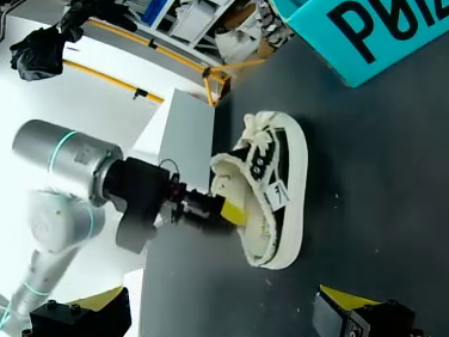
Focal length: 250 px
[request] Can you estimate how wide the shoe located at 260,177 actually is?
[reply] 139 millimeters
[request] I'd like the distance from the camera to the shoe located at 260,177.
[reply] 334 millimeters
